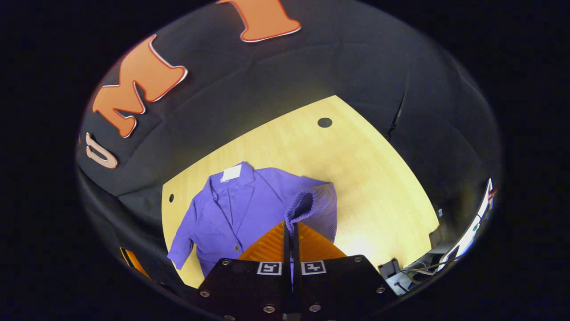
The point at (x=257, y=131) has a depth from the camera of 57 cm.
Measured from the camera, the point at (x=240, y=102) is 39 cm away.
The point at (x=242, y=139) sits 57 cm from the camera.
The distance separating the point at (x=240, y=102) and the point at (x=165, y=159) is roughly 44 cm.
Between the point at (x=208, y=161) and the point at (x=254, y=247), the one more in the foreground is the point at (x=254, y=247).
